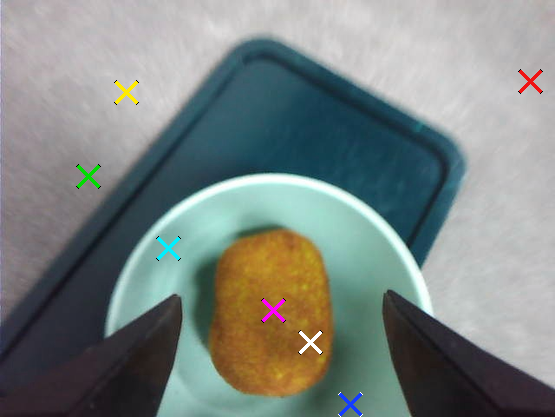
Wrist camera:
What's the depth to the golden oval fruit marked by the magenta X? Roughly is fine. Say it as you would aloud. Six inches
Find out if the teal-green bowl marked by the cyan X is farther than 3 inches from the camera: Yes
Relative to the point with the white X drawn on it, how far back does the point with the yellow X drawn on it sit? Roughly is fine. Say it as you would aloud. Three inches
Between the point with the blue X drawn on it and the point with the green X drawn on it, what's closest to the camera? The point with the blue X drawn on it
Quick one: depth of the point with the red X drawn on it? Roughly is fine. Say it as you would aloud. Eleven inches
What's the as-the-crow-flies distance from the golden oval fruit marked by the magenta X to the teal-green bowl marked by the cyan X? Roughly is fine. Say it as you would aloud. Two inches
